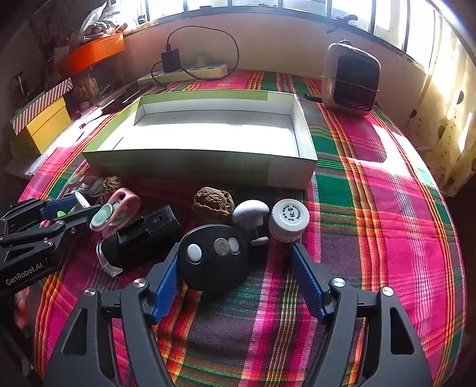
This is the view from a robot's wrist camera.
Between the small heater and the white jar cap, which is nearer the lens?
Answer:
the white jar cap
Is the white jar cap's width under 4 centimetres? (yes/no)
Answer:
yes
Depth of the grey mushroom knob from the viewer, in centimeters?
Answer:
12 centimetres
